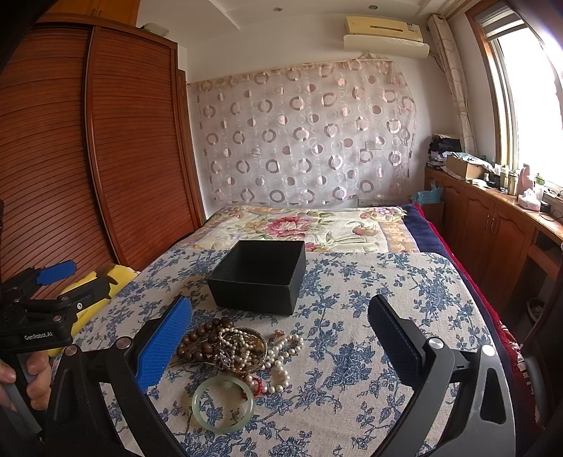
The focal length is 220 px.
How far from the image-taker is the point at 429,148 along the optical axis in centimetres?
171.8

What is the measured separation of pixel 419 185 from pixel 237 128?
6.592 feet

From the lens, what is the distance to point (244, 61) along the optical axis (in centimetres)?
171.9

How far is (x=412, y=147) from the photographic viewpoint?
175.6 cm

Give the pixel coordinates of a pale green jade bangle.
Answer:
[222,404]

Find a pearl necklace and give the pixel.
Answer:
(282, 355)

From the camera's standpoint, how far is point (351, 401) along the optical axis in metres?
0.168

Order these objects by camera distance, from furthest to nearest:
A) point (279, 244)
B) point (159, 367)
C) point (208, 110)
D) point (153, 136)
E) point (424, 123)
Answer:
point (208, 110), point (424, 123), point (153, 136), point (279, 244), point (159, 367)

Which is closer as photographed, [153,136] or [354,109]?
[153,136]

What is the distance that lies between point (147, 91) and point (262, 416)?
1.460 metres

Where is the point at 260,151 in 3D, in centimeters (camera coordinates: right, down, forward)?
(-21.1, -89.1, 212.3)

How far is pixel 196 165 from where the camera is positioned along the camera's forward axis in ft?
7.556

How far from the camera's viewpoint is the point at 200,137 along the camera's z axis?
84.68 inches

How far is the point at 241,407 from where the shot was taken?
6.90 inches

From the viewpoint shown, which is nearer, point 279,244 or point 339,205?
point 279,244

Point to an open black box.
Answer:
[260,278]

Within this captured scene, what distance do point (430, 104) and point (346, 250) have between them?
1949 mm

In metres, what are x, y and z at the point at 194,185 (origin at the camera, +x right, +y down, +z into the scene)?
(-0.632, -0.381, 1.466)

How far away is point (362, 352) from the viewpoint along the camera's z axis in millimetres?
223

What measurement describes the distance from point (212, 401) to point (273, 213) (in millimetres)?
1409
